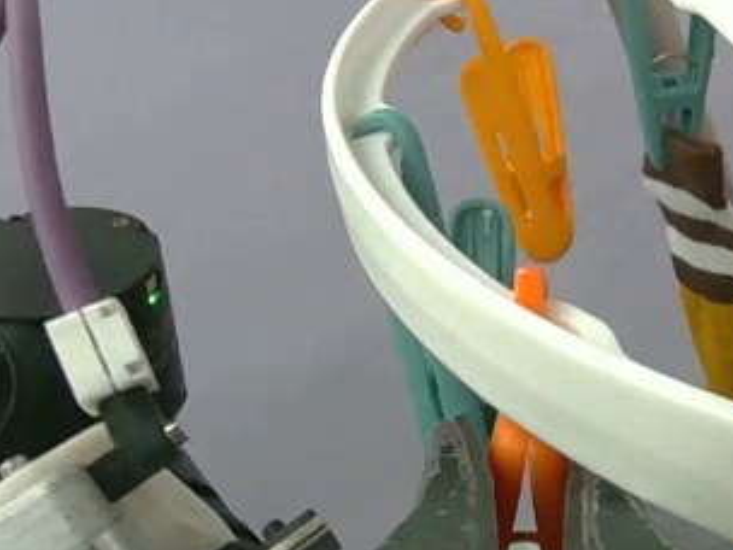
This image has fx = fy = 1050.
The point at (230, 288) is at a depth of 74 cm.
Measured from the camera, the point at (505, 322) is 14 cm away.
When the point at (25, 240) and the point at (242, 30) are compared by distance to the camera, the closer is the point at (25, 240).
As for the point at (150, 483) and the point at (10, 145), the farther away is the point at (10, 145).
